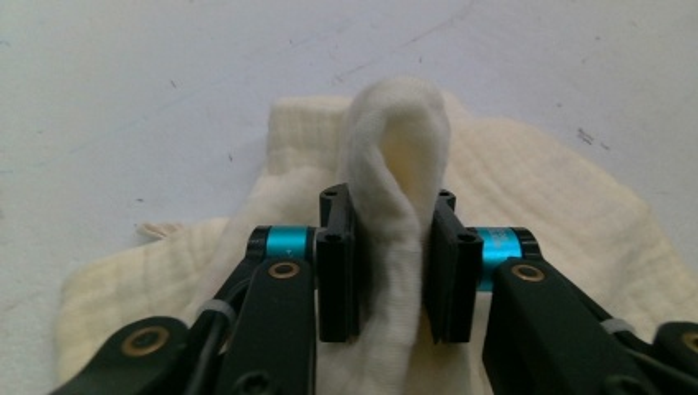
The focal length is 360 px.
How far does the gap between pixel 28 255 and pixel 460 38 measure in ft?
0.75

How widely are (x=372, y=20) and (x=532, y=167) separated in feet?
0.43

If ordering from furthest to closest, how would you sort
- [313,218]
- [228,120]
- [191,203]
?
[228,120]
[191,203]
[313,218]

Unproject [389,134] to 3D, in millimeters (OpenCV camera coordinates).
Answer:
(10, -16, 89)

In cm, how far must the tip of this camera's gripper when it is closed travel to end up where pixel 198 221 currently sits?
7.3

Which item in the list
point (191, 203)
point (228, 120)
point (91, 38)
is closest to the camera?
point (191, 203)

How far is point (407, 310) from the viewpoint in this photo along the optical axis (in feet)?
0.27

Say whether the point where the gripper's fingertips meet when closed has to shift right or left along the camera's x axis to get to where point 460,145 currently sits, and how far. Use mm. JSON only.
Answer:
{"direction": "right", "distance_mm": 37}

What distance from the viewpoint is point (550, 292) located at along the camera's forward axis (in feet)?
0.21

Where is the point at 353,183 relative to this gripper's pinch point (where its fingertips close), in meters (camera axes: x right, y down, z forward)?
(-0.009, -0.011, -0.022)

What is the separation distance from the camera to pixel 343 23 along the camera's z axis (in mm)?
211

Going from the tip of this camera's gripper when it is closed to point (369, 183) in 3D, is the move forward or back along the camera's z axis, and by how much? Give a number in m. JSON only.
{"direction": "back", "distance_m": 0.026}

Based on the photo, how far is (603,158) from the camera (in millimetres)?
166

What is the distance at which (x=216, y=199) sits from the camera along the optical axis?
5.72 inches

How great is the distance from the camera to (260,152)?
0.16 meters

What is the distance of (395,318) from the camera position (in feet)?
0.27

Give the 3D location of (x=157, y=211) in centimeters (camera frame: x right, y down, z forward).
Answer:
(-7.6, 0.5, 14.1)

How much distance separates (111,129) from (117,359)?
14.5 centimetres

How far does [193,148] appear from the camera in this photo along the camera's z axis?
158 mm

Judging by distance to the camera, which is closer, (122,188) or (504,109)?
(122,188)

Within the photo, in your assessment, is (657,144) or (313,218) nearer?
(313,218)

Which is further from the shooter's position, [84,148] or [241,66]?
[241,66]

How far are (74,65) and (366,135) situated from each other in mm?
181

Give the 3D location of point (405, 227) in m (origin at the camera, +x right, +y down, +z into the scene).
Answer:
(0.014, 0.007, 0.087)

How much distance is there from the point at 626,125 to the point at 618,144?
0.01 metres

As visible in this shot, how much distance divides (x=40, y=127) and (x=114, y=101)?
32mm

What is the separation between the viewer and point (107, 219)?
5.45 inches
